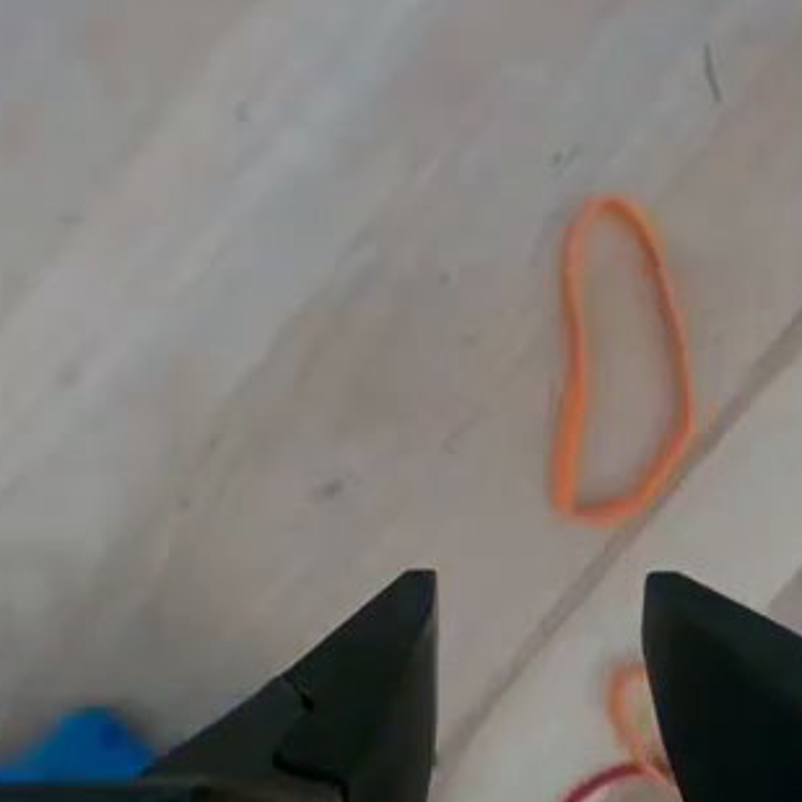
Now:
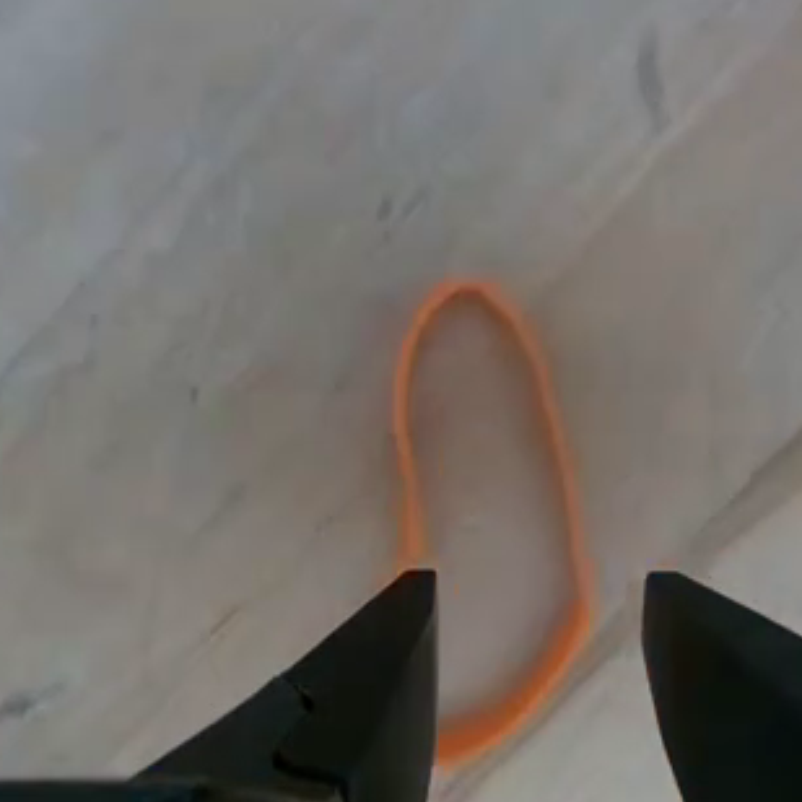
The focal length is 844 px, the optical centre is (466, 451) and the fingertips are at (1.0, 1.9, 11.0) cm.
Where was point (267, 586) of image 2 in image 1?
[485, 406]
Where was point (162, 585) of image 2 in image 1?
[420, 405]
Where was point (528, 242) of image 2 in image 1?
[643, 174]
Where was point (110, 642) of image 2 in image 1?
[384, 446]
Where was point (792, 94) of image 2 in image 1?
[795, 75]
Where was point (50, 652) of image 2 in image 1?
[347, 454]
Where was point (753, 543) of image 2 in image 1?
[797, 367]
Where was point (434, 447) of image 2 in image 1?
[592, 305]
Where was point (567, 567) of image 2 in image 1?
[678, 385]
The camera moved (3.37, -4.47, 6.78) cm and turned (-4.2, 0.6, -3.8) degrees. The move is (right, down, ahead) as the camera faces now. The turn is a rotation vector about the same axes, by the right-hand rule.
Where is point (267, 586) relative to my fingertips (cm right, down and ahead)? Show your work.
Same point in image 1: (485, 406)
Lens distortion: small
Without the rotation = (485, 406) rotated by (4.2, -0.6, 3.8) degrees = (481, 345)
Shift in y = 345 − 586 = -241 px
Pixels from centre = 345 − 451 = -106 px
Depth = (focal length × move down − pixels from centre × move ahead) ÷ shift = (844 × (-4.47) − (-106) × 6.78) ÷ (-241) = (-3772.68 − (-718.68)) ÷ (-241) = -3054 ÷ (-241) = 12.7 cm
Right of the camera = (x − centre x) × depth ÷ focal length = (267 − 466) × 12.7 ÷ 844 = -3.0 cm
Down from the camera = (y − centre y) × depth ÷ focal length = (586 − 451) × 12.7 ÷ 844 = 2.0 cm
From the fingertips = (right, down, depth) − fingertips = (-3.0, 2.0, 12.7) − (1.0, 1.9, 11.0) = (-4.0, 0.1, 1.7) cm
Would the fingertips close on that exact spot? no
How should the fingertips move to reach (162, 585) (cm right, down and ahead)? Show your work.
Same point in image 1: (420, 405)
Lens distortion: small
Without the rotation = (420, 405) rotated by (4.2, -0.6, 3.8) degrees = (416, 339)
Shift in x = 416 − 162 = 254 px
Pixels from centre = 416 − 466 = -50 px
Depth = (focal length × move right − pixels from centre × move ahead) ÷ shift = (844 × 3.37 − (-50) × 6.78) ÷ 254 = (2844.28 − (-339)) ÷ 254 = 3183.28 ÷ 254 = 12.5 cm
Right of the camera = (x − centre x) × depth ÷ focal length = (162 − 466) × 12.5 ÷ 844 = -4.5 cm
Down from the camera = (y − centre y) × depth ÷ focal length = (585 − 451) × 12.5 ÷ 844 = 2.0 cm
From the fingertips = (right, down, depth) − fingertips = (-4.5, 2.0, 12.5) − (1.0, 1.9, 11.0) = (-5.5, 0.1, 1.5) cm
Would the fingertips close on that exact spot? no
